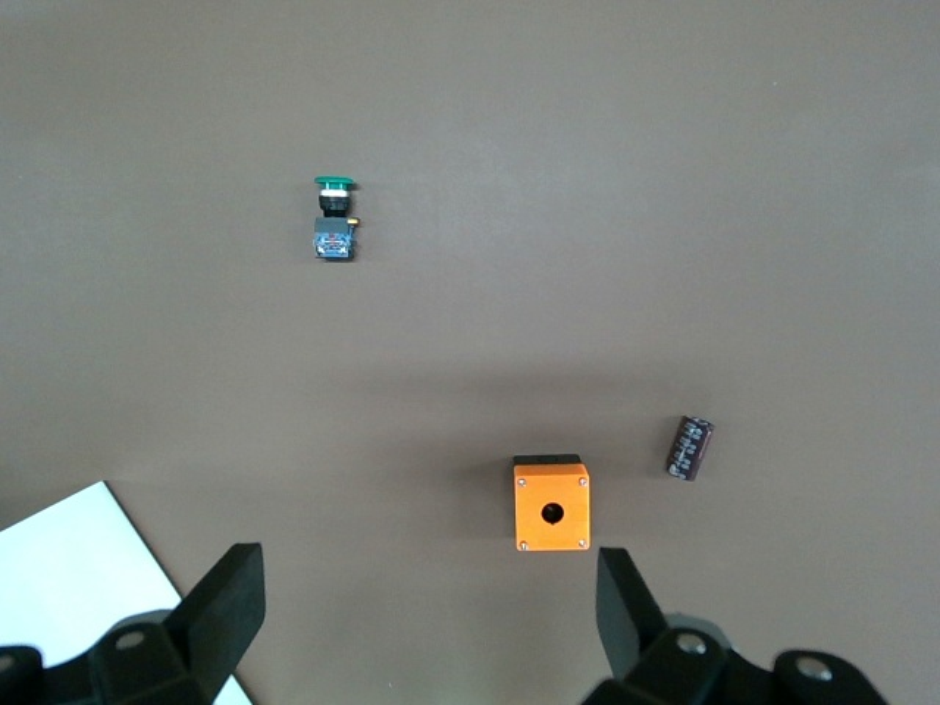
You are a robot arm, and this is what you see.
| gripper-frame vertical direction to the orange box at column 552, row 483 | down |
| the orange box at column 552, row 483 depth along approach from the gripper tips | 37.7cm |
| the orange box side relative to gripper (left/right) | right |
